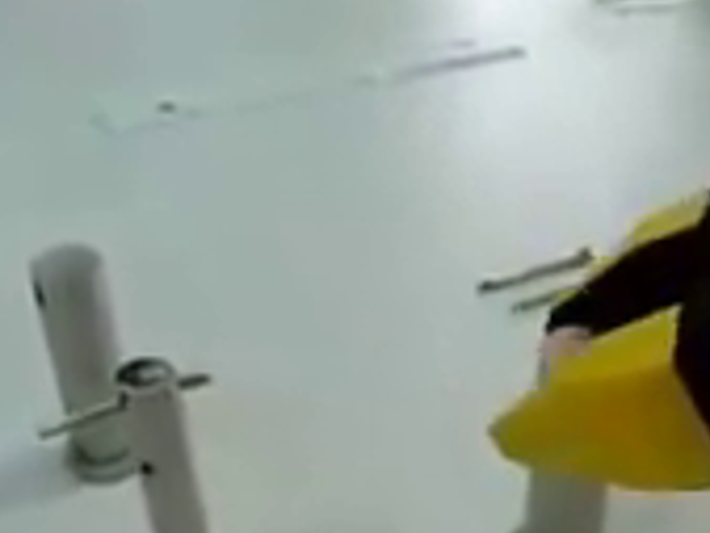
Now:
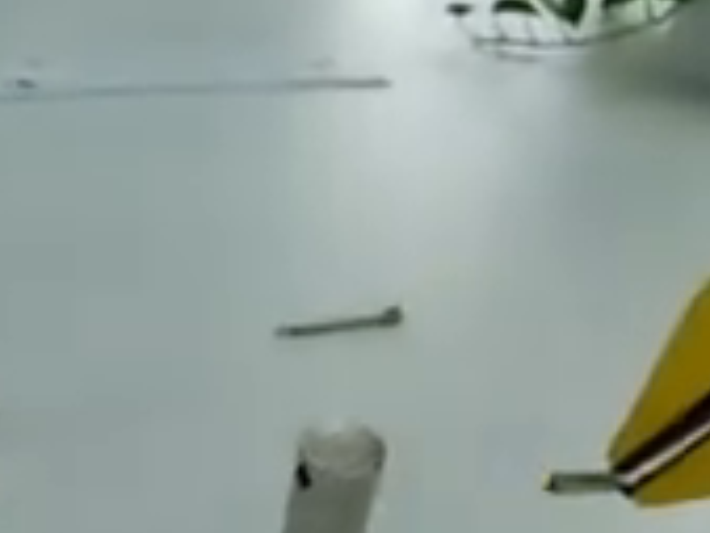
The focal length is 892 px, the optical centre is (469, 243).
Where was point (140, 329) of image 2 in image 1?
[336, 308]
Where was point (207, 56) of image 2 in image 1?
[342, 56]
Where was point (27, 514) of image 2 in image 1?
[254, 496]
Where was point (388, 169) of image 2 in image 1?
[545, 128]
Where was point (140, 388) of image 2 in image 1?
[347, 361]
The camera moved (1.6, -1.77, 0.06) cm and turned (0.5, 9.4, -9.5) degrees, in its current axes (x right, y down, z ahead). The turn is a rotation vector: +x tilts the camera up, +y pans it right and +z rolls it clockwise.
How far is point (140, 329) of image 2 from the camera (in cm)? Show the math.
In image 1: (336, 308)
Lens distortion: too large to triangulate
Depth by eye ≈ 30.5 cm
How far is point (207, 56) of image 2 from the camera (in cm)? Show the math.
In image 1: (342, 56)
Lens distortion: too large to triangulate
Depth by eye ≈ 57.6 cm
